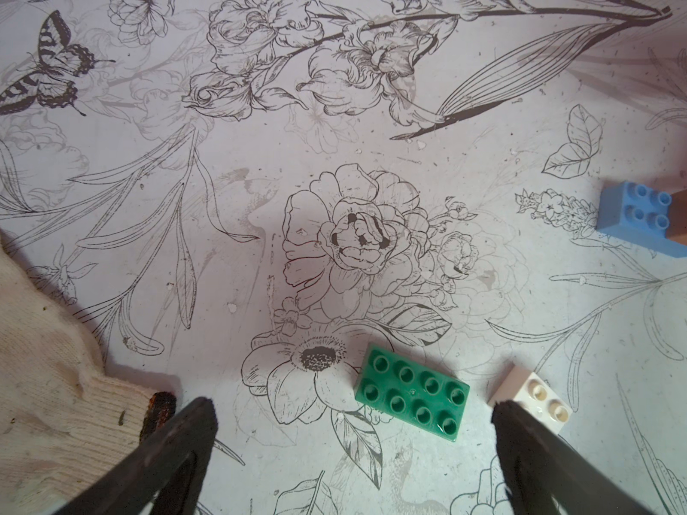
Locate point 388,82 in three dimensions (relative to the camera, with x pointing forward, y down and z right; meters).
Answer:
(0.226, -0.130, 0.036)

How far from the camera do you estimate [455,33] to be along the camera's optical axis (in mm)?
233

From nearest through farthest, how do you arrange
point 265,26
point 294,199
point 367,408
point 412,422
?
1. point 412,422
2. point 367,408
3. point 294,199
4. point 265,26

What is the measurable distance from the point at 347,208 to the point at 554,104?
18.7cm

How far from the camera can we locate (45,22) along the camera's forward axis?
235 millimetres

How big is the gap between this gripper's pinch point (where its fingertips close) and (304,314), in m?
0.11

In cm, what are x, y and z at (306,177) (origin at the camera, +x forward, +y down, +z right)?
(21.4, -5.6, -2.7)

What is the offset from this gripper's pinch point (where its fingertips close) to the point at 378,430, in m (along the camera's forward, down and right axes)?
(0.092, 0.056, 0.018)

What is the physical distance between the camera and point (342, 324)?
19.8 centimetres

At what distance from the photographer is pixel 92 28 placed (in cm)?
23.4

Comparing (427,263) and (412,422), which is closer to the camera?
(412,422)

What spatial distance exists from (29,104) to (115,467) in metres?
0.28

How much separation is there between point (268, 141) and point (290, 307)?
116mm

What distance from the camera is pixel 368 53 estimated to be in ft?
0.76

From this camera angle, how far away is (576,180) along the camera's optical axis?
21.2 cm

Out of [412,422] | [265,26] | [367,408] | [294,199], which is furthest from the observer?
[265,26]

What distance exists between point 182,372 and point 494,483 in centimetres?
21.2

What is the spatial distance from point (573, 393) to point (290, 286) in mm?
205

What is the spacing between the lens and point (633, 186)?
18.7 centimetres

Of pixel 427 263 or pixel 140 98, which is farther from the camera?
pixel 140 98

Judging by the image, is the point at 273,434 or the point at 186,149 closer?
the point at 273,434

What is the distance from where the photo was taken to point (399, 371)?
0.17m

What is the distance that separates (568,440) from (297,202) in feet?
0.78

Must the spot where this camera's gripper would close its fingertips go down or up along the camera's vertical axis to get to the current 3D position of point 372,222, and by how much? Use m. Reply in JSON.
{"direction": "up", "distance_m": 0.073}

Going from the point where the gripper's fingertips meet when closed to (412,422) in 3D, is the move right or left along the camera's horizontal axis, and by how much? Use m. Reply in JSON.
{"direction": "right", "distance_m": 0.036}

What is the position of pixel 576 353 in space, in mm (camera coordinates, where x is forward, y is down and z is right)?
(193, 63, 161)

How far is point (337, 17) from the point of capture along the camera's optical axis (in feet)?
0.77
